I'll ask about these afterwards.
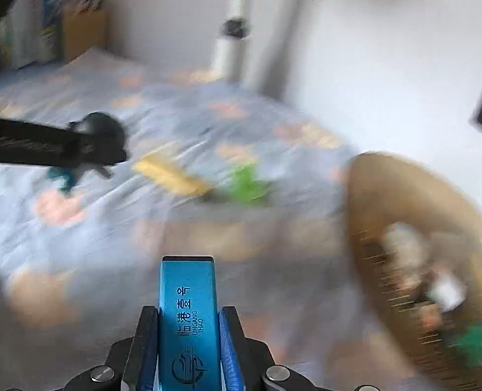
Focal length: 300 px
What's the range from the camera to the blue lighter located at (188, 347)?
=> The blue lighter located at (188, 347) sits about 9.7 centimeters away.
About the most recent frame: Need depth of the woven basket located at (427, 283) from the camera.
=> Close to 23.5 centimeters.
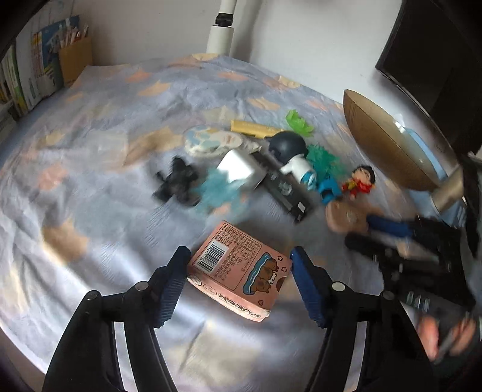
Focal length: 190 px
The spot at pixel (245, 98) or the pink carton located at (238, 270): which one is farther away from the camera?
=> The spot at pixel (245, 98), I'd say.
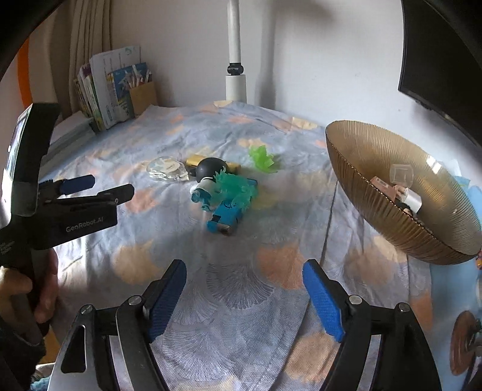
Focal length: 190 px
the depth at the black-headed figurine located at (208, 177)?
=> The black-headed figurine located at (208, 177) sits about 19.8 centimeters away.
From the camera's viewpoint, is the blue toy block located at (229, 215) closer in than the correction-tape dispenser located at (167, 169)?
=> yep
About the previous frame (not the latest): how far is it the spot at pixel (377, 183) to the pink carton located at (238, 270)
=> That's roughly 25.6 centimeters.
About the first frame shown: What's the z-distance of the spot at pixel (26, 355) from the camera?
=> I'd estimate 12.8 centimeters.
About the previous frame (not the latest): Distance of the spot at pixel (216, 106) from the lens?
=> Roughly 23.7 centimeters from the viewpoint.
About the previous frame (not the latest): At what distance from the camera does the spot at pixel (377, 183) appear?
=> Somewhere near 22.5 centimeters.
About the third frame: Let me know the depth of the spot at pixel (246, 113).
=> Close to 35.7 centimeters.
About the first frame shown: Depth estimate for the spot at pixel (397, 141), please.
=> It's about 41.6 centimeters away.
